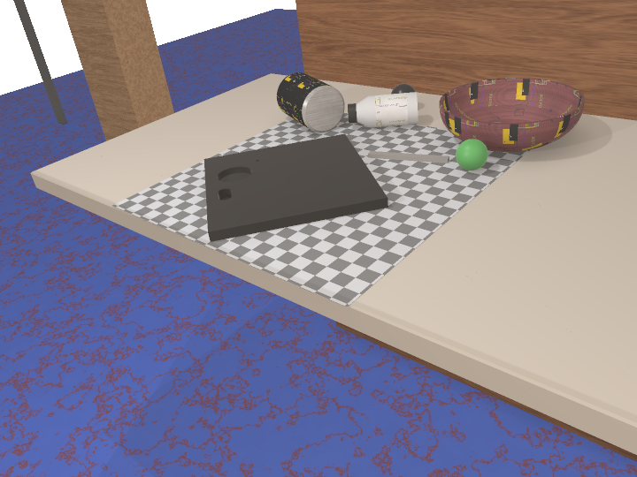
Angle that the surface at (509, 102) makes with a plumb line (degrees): 40
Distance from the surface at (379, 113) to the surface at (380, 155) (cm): 10.5
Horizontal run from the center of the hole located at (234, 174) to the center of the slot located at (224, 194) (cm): 5.8
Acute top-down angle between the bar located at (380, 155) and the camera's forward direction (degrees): 62
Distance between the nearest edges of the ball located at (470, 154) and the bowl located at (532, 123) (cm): 1.0
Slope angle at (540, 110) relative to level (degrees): 42
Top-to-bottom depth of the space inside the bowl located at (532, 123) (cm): 5.1
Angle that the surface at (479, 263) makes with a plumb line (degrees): 90
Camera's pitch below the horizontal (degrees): 31
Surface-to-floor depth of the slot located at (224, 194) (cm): 1.3
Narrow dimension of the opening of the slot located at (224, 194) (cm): 1.7
